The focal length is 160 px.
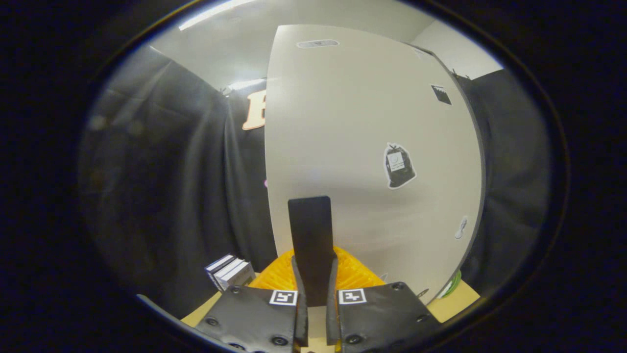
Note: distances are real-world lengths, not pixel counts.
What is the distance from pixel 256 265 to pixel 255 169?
2.141ft

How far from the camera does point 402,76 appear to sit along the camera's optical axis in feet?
0.521

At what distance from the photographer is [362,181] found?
0.163m

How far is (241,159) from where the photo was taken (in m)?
0.873

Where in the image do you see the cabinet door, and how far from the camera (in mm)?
[362, 147], 162 mm

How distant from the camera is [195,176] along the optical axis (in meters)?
0.629

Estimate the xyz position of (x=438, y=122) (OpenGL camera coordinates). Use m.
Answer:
(0.172, 0.098, -0.162)

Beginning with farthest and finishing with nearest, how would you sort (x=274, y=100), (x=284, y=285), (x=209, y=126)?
(x=209, y=126) > (x=274, y=100) > (x=284, y=285)

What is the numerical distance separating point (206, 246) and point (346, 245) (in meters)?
0.789

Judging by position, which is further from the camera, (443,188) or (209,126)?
(209,126)

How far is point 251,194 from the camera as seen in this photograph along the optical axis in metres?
0.847

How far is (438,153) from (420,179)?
53mm

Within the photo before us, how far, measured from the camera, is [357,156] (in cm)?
16.2

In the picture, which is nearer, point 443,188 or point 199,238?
point 443,188

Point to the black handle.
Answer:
(309, 240)

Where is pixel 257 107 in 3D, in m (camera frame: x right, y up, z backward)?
(-0.405, 0.583, -0.921)

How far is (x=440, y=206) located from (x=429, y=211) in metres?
0.022

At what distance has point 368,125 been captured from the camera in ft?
0.530

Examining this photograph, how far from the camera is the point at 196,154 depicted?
64.4cm
